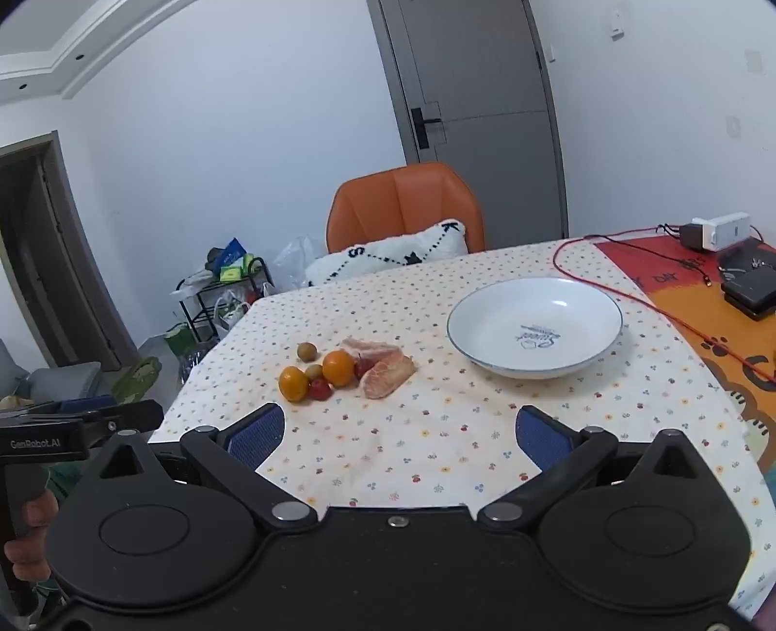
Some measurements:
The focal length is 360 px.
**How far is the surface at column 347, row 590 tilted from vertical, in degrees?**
67

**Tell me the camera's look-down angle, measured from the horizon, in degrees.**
26

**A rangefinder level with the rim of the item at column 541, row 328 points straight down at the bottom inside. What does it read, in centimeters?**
3.2

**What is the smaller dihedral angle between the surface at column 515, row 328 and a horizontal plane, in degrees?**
3

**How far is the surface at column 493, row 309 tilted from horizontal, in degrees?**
40

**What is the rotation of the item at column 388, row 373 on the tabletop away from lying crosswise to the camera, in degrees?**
41

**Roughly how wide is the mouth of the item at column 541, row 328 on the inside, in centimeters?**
19.4

